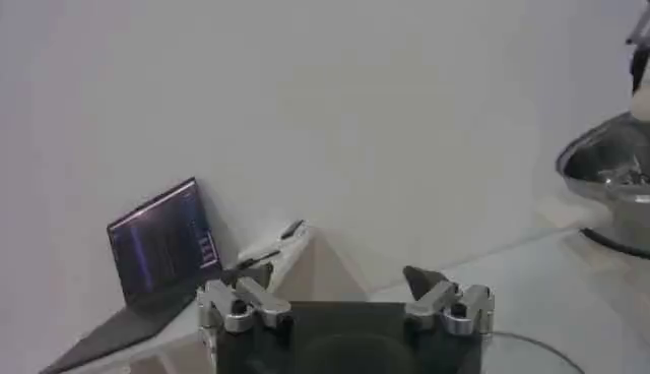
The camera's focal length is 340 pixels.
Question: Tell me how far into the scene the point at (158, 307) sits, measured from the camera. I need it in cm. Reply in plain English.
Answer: In this image, the depth of the point at (158, 307) is roughly 75.7 centimeters.

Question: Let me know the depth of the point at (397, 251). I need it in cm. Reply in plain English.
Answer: From the look of it, the point at (397, 251) is 79.4 centimeters from the camera.

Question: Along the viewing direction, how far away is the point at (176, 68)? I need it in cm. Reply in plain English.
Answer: In camera coordinates, the point at (176, 68) has a depth of 81.6 centimeters.

